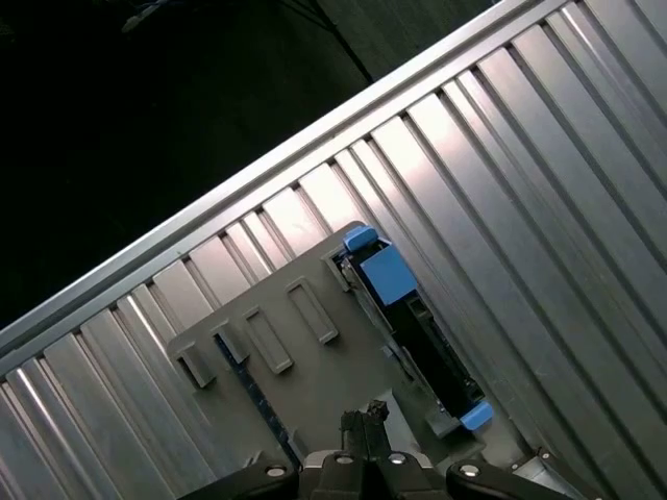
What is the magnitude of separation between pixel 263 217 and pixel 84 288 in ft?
0.563

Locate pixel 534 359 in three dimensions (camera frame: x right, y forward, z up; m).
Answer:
(0.178, 0.362, -0.093)

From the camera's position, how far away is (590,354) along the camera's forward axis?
1.188 ft

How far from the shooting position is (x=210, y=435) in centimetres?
36.1

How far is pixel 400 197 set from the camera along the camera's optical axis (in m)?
0.372

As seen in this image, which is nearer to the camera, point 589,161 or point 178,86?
point 589,161

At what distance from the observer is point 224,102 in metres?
1.170

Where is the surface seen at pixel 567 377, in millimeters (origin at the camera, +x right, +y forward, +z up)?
(207, 361, -109)

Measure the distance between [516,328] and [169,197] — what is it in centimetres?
104.2

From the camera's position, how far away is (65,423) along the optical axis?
14.28 inches

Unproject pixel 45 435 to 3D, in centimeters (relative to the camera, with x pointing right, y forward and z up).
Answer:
(-25.6, 36.2, -16.1)

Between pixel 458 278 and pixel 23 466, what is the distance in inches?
16.50

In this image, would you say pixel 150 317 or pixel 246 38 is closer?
pixel 150 317

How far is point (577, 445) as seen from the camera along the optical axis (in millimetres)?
359

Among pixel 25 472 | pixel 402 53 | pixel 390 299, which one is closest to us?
pixel 390 299

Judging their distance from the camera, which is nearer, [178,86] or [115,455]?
[115,455]

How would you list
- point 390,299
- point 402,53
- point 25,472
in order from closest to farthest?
point 390,299 < point 25,472 < point 402,53

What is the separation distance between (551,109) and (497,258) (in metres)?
0.146

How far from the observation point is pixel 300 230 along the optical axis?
1.210 feet

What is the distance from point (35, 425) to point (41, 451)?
2.3 centimetres

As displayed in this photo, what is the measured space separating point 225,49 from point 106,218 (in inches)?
23.31

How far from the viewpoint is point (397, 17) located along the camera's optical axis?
1.164m

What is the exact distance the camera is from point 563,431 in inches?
14.17
